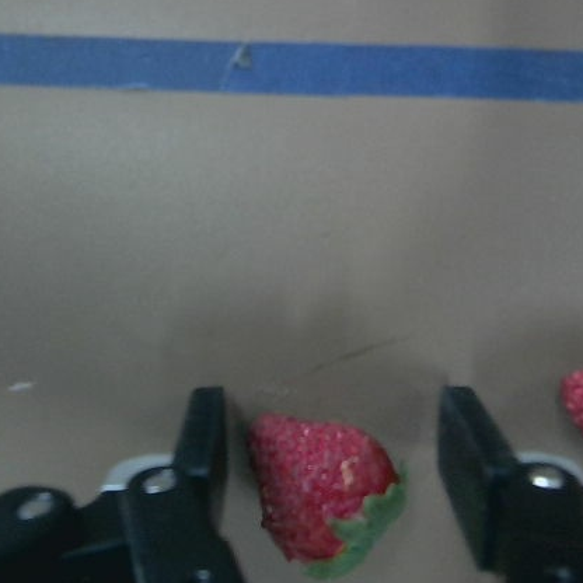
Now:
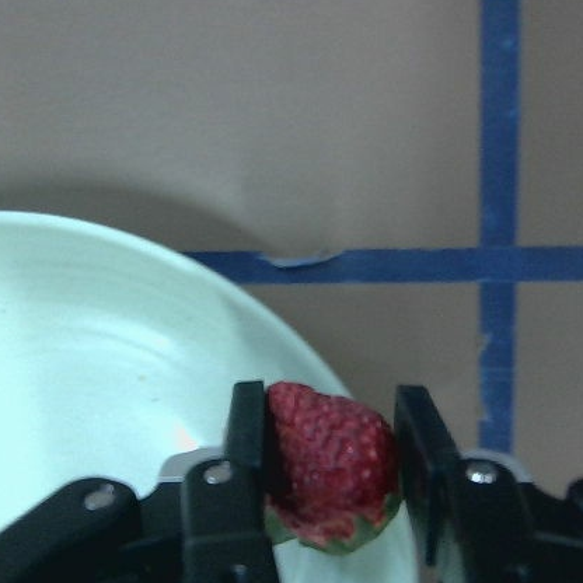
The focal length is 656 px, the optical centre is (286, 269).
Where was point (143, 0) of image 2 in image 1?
out of view
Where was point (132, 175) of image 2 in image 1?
out of view
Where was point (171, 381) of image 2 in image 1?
out of view
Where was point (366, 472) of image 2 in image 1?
moved
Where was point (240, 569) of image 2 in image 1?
on the gripper
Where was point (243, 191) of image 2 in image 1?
out of view
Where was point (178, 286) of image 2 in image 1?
out of view
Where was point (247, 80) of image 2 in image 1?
out of view
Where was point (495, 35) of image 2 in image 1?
out of view
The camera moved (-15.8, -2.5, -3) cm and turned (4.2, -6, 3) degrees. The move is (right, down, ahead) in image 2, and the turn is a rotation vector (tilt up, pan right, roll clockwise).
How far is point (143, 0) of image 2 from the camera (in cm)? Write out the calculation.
Match in image 1: out of view, so can't triangulate
Depth by eye: about 16.7 cm
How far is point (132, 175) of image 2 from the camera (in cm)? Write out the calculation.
Match in image 1: out of view, so can't triangulate
Depth by eye: about 17.8 cm
